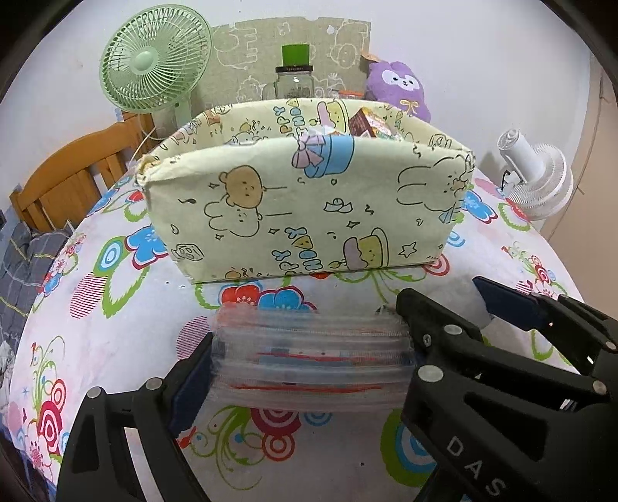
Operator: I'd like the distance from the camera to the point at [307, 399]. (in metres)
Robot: 0.089 metres.
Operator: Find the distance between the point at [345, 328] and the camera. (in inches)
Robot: 4.1 inches.
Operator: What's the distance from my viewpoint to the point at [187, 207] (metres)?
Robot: 0.108 metres.
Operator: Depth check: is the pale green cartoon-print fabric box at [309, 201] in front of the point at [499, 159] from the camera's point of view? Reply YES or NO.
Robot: YES.
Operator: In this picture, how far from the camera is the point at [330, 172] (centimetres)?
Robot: 10.7 centimetres.
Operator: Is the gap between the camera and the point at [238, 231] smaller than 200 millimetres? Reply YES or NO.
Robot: YES.
